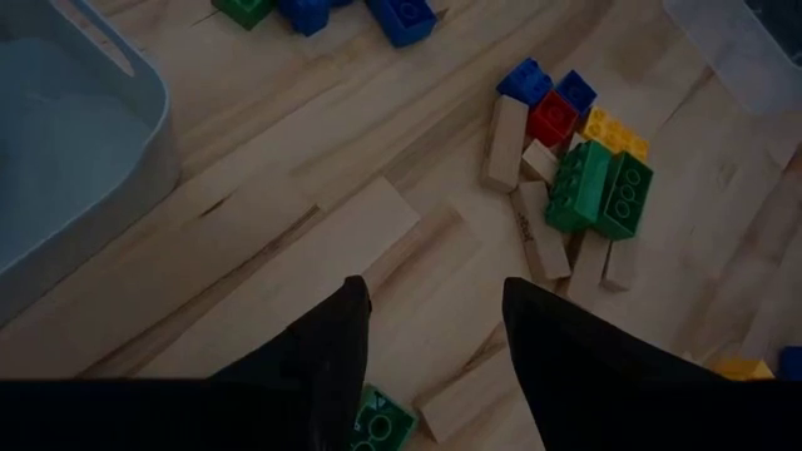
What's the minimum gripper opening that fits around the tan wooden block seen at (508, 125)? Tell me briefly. 3 centimetres or so.
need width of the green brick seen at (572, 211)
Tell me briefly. 3 centimetres, roughly.
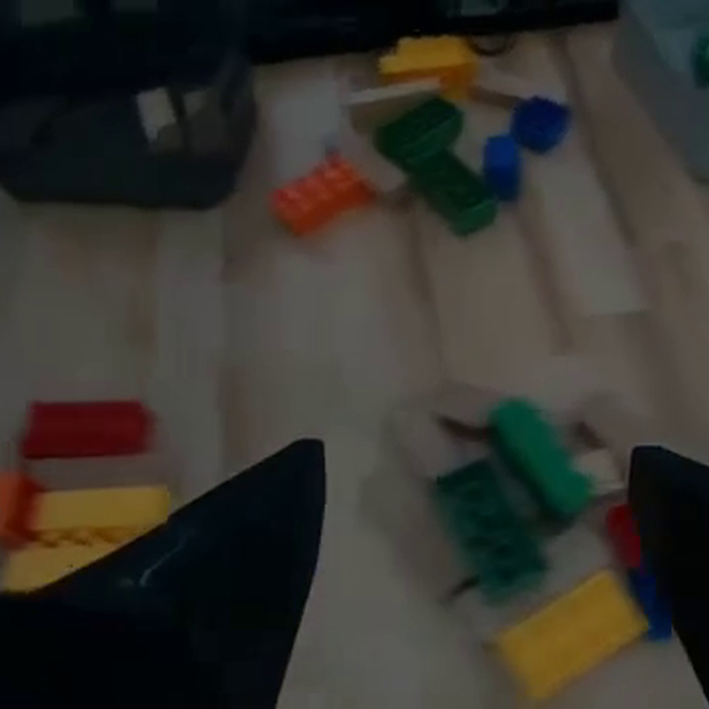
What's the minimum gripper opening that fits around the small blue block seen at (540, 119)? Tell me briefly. 4 centimetres or so.
